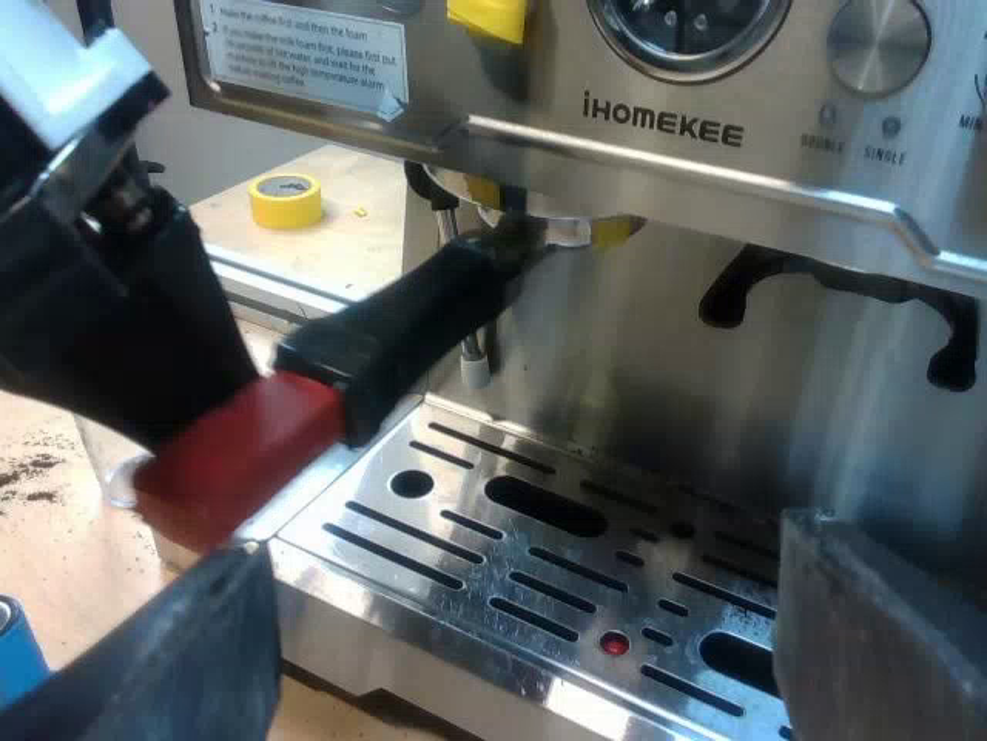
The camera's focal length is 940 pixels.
Does the yellow tape roll measure wider than 21 millimeters across? (yes/no)

Yes.

How far does the camera sit from the yellow tape roll?

723 millimeters.

From where this photo was taken, how far away is the wooden table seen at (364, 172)?

833 millimeters.

